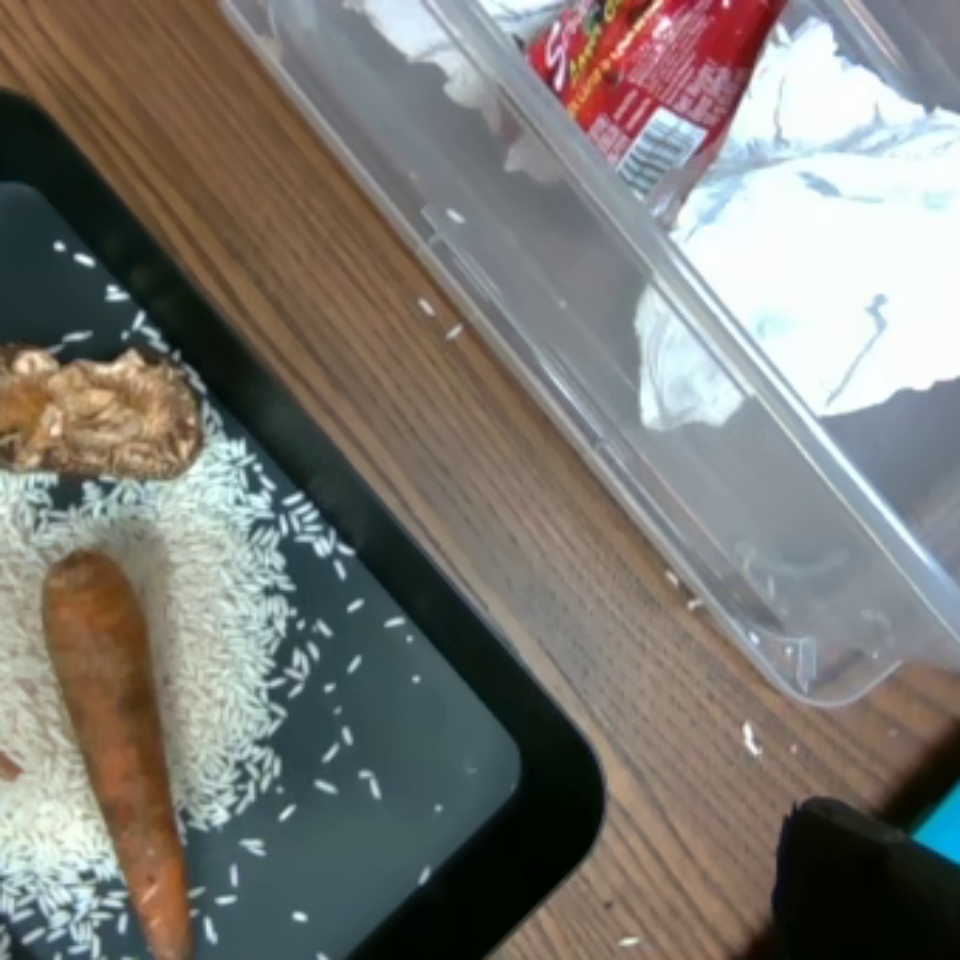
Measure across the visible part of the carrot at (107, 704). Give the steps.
Real span: about 11.1 cm
Edges: (82, 551), (148, 943)
Span in the image = sqrt((148 - 82)^2 + (943 - 551)^2) = 398 px
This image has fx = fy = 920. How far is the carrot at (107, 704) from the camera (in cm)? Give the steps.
Depth = focal length * real span / span in the image = 920 * 11.1 / 398 = 25.7 cm
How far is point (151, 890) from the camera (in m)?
0.251
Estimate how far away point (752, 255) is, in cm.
29.2
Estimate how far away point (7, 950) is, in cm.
26.2
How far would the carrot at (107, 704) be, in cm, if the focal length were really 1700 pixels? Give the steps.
Depth = focal length * real span / span in the image = 1700 * 11.1 / 398 = 47.4 cm
